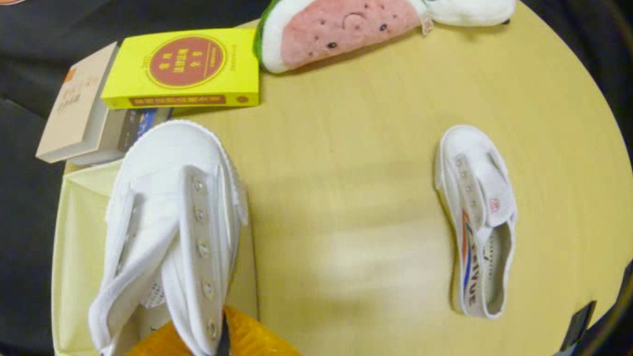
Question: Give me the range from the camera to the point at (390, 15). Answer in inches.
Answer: 15.7

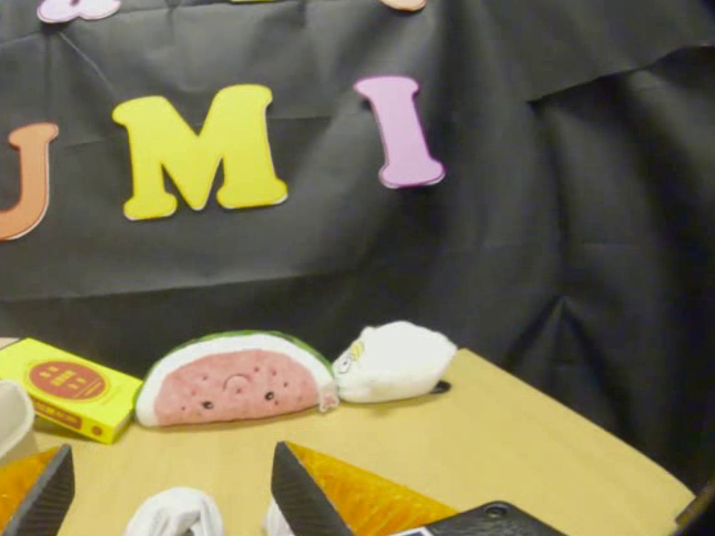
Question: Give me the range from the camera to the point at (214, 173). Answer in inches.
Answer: 32.3

